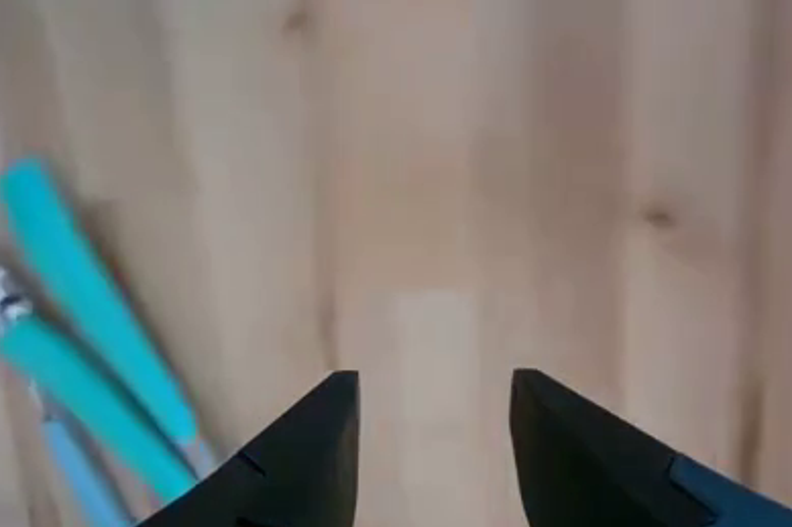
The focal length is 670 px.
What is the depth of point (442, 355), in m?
0.216
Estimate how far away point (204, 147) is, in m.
0.211
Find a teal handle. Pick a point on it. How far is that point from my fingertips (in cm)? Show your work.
Where the fingertips would meet: at (454, 408), depth ≈ 10.9 cm
Teal handle: at (58, 249), depth ≈ 22.0 cm
Ahead = object depth − fingertip depth = 22.0 − 10.9 = 11.1 cm
Right of the fingertips ≈ -12.1 cm
Down from the fingertips ≈ -3.4 cm
Total distance = √(ahead² + right² + down²) = √(11.1² + (-12.1)² + (-3.4)²) = 16.8 cm
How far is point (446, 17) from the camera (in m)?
0.186
